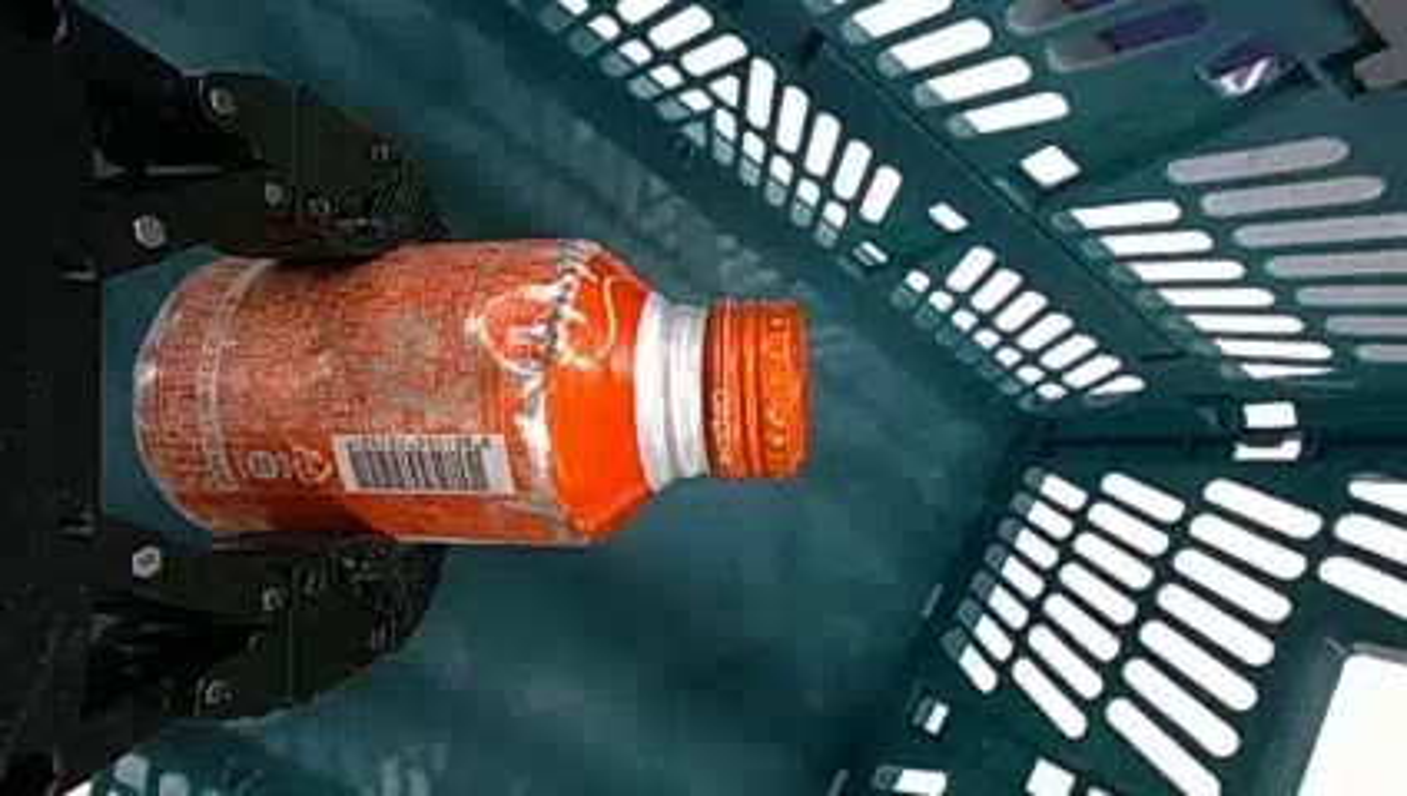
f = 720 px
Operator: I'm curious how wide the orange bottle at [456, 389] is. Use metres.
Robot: 0.063 m
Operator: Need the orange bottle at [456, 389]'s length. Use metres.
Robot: 0.143 m
